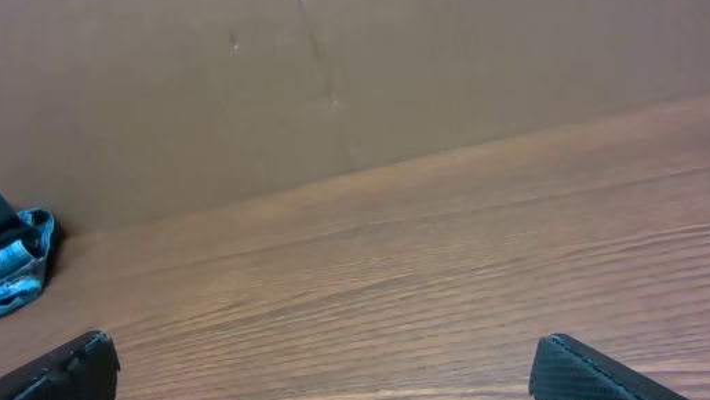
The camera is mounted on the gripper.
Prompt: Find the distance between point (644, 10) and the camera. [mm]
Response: 522 mm

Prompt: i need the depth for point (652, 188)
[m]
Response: 0.424 m

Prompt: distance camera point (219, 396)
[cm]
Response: 34.3 cm

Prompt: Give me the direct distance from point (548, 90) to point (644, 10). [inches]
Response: 5.0 in

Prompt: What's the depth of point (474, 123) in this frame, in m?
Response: 0.599 m

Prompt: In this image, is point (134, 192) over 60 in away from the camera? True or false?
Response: False

